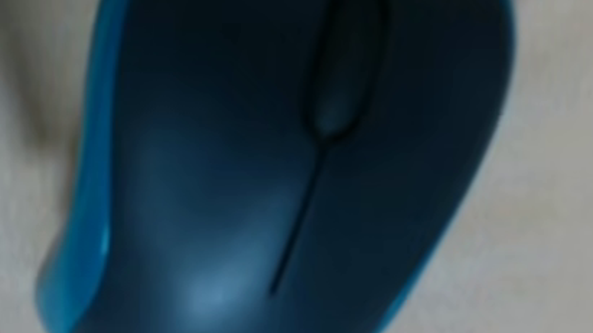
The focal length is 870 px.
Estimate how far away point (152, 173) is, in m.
0.109
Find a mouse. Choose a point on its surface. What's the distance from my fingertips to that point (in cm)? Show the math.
Where the fingertips would meet: pixel (346, 310), depth ≈ 12.4 cm
Mouse: pixel (300, 67), depth ≈ 10.6 cm
Ahead = object depth - fingertip depth = 10.6 - 12.4 = -1.8 cm
Right of the fingertips ≈ -0.6 cm
Down from the fingertips ≈ -3.4 cm
Straight-line distance = √(ahead² + right² + down²) = √((-1.8)² + (-0.6)² + (-3.4)²) = 3.9 cm
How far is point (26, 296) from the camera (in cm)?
10.5
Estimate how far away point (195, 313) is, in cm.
11.6
